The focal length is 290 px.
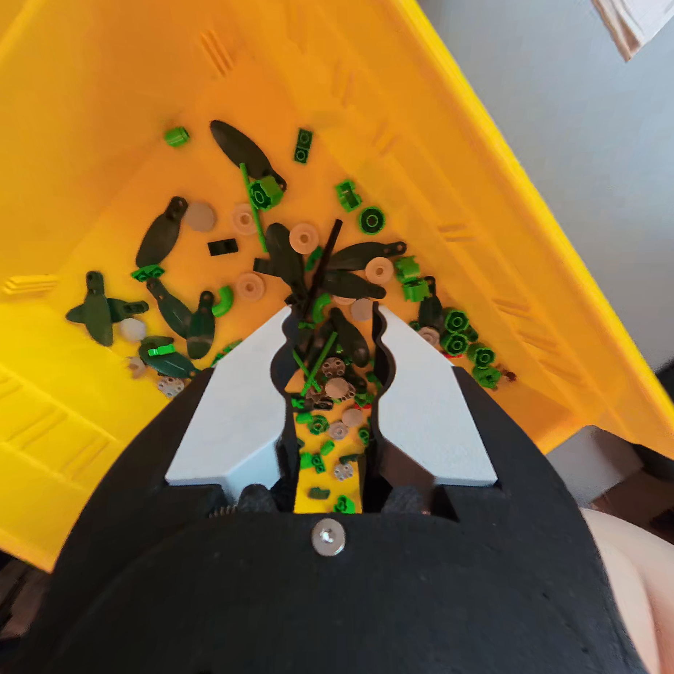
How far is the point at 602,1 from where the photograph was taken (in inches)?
5.92

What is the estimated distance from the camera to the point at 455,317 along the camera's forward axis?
18.9cm

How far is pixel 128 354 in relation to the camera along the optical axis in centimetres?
19.1

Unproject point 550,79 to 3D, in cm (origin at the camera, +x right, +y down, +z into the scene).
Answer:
(11.9, -14.3, 16.1)

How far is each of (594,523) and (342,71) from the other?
0.337m

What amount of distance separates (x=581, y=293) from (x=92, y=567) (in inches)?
5.51

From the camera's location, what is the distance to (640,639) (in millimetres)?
182

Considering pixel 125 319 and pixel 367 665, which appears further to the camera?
pixel 125 319

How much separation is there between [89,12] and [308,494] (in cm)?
27.7

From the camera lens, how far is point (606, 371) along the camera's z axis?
0.389 ft

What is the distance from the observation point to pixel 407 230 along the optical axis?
6.37 inches

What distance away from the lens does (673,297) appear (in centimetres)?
20.9

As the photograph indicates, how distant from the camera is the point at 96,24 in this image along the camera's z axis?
95mm

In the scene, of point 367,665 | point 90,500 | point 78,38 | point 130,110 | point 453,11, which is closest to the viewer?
point 367,665

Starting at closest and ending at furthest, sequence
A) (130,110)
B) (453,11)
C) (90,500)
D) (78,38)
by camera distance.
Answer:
1. (90,500)
2. (78,38)
3. (130,110)
4. (453,11)

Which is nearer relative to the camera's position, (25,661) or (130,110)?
(25,661)

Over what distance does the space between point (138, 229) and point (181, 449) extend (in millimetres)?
154

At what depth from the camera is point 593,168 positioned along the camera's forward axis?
0.178m

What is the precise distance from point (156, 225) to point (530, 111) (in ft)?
0.730

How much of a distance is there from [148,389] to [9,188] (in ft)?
0.397

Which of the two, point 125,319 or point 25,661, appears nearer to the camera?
point 25,661

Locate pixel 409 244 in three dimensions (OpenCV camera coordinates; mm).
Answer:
(43, -55, 174)

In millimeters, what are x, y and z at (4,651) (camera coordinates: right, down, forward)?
(-1218, 1151, 1084)
